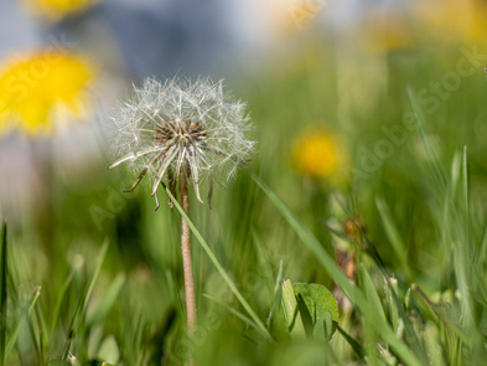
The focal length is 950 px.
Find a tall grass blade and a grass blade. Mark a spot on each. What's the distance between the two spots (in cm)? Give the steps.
Tall grass blade: pixel (3, 293), depth ~ 30.8 cm
Grass blade: pixel (221, 269), depth ~ 29.0 cm
Gap across the image ~ 7.1 cm
Depth gap = 30.8 - 29.0 = 1.8 cm
Distance = sqrt(gap across the image**2 + depth gap**2) = sqrt(7.1**2 + 1.8**2) = 7.3 cm
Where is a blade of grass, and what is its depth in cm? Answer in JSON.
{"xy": [342, 279], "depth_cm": 28.7}
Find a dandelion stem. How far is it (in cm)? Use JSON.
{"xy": [187, 258], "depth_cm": 29.0}
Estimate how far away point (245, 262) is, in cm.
39.0
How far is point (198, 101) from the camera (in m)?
0.315
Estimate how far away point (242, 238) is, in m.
0.397
